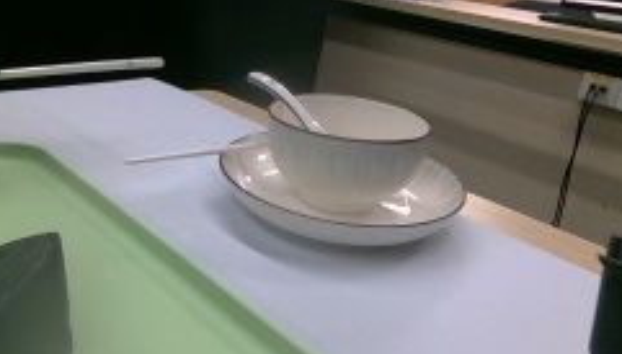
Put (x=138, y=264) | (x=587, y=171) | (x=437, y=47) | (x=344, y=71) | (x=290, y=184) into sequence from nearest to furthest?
(x=138, y=264)
(x=290, y=184)
(x=587, y=171)
(x=437, y=47)
(x=344, y=71)

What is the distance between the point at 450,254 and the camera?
38.3 centimetres

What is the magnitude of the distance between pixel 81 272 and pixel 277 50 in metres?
1.03

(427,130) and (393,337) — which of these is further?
(427,130)

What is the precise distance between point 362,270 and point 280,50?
3.273ft

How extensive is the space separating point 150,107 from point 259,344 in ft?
1.38

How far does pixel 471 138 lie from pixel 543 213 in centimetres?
28.1

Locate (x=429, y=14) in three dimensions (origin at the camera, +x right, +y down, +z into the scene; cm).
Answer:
(32.0, -44.0, 158.3)

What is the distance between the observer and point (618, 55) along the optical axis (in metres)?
1.32

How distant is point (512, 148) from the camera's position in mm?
1544

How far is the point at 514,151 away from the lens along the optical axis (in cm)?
154.2

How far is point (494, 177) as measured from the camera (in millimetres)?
1596

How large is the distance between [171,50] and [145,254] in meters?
0.78

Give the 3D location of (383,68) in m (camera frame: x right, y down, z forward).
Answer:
(0.215, -0.326, 1.745)

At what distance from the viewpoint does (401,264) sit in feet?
1.18

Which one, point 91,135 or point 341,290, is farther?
point 91,135

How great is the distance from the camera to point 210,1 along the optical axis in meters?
1.08

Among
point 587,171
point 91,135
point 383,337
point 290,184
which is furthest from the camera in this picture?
point 587,171

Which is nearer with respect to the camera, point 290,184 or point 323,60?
point 290,184

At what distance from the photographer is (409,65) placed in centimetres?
169.0

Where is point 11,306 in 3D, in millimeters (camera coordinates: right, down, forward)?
(-38, 17, 68)

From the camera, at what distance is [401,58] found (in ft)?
5.58

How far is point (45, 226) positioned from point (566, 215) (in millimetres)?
1428
